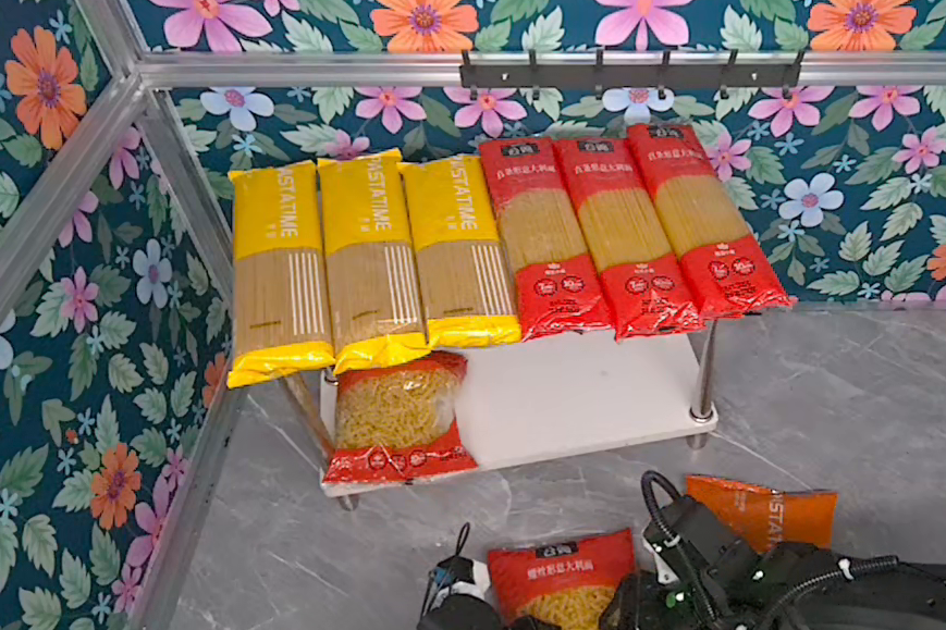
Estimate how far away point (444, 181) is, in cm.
84.1
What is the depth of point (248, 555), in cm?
98.2
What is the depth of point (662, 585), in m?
0.82
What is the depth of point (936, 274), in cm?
122.3
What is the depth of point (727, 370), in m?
1.15
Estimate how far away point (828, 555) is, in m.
0.65
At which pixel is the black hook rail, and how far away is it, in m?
(531, 76), 0.936 m
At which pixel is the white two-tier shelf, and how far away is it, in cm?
(526, 403), 102.4 cm
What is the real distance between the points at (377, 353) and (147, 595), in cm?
55.6
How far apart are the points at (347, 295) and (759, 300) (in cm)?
37.9
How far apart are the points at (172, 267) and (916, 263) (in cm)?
106.9
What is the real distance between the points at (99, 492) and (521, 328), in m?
0.58
